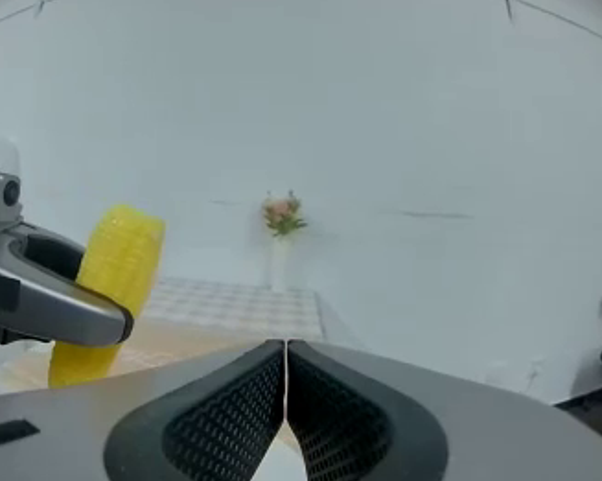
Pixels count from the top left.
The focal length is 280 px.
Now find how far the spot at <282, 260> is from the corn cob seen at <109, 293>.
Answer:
84.4 centimetres
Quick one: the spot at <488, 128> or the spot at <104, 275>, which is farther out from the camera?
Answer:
the spot at <488, 128>
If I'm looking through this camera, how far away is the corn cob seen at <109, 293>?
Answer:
14.8 centimetres
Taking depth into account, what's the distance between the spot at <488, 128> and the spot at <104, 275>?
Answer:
127.3 centimetres
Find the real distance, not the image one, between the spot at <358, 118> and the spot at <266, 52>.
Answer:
44.0 centimetres
